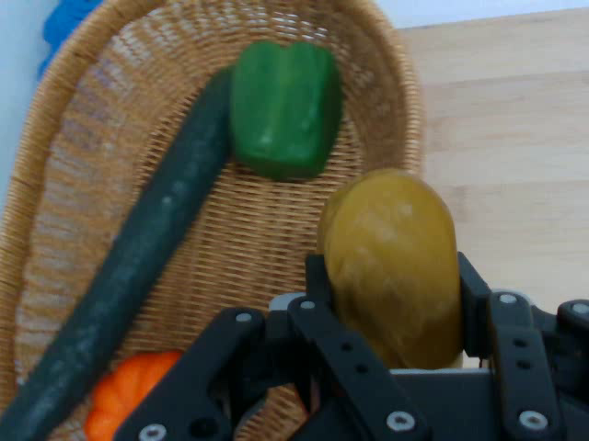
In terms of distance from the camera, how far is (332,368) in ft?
0.362

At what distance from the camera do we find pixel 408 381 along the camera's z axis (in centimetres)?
11.6

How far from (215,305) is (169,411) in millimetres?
282

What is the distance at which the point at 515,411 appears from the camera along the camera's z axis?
0.316 ft

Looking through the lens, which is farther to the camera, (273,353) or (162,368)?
(162,368)

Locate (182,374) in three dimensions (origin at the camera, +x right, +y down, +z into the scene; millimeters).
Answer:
(-24, 32, 117)

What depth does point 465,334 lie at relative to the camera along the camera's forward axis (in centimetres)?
16.7

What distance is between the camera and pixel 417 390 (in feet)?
0.371

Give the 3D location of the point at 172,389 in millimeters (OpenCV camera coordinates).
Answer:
(-25, 34, 112)

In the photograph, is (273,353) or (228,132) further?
(228,132)

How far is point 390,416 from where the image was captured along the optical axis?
0.313ft

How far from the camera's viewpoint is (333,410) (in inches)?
4.21

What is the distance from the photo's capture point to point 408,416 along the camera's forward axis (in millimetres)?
95

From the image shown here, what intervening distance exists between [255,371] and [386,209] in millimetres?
62

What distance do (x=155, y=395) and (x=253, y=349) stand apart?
1.34 inches

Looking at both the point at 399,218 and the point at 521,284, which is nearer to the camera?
the point at 399,218

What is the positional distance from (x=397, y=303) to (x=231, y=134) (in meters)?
0.230

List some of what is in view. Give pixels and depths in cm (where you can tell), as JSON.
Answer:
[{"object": "wicker basket", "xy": [84, 174]}, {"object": "green bell pepper", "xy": [283, 106]}, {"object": "yellow-brown potato-like vegetable", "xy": [391, 266], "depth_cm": 16.2}, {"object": "long dark green cucumber", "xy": [138, 256]}, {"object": "wooden cutting board", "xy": [497, 100]}, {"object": "orange vegetable", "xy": [125, 400], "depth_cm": 34.8}]
